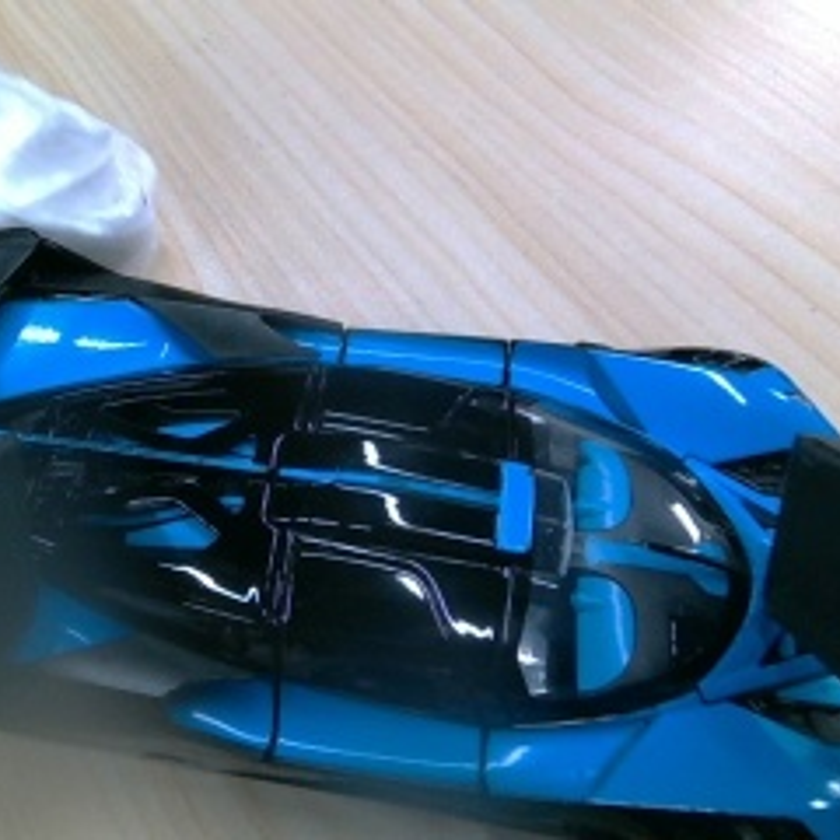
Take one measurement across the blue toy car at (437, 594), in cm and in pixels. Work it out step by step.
Actual span ≈ 6.1 cm
Edges: (410, 782), (475, 342)
Span in the image = √((475 − 410)² + (782 − 342)²) = 445 px
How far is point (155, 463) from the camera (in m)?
0.098
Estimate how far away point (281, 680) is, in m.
0.089
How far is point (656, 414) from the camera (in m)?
0.108
